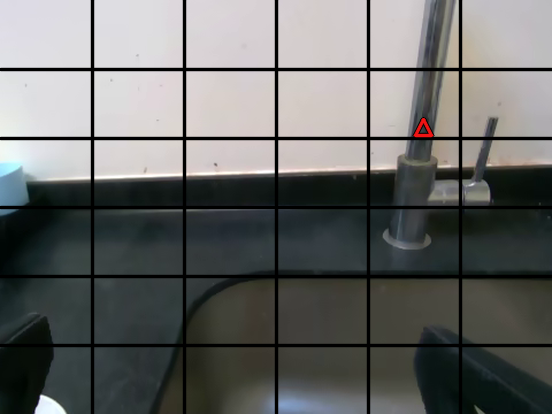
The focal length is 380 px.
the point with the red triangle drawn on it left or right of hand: Right
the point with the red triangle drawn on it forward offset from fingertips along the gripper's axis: 10.7 inches
